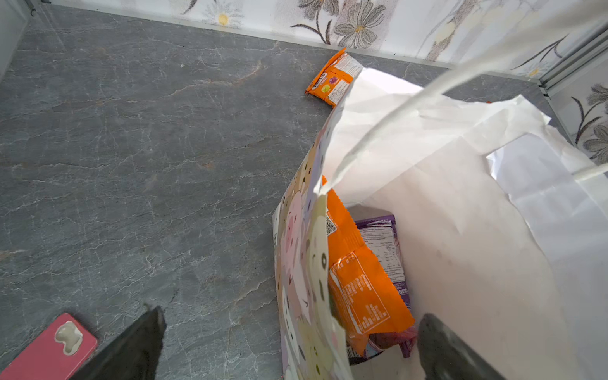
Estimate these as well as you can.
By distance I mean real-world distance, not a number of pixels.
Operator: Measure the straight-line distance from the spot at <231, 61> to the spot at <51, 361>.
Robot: Around 442 millimetres
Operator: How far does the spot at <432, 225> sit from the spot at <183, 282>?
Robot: Around 287 millimetres
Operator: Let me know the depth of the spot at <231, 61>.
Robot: Around 454 millimetres
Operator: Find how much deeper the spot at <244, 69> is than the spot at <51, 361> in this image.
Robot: Around 207 millimetres
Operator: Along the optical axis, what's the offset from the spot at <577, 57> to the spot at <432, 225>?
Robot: Around -417 millimetres
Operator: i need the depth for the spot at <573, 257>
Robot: Around 178 millimetres
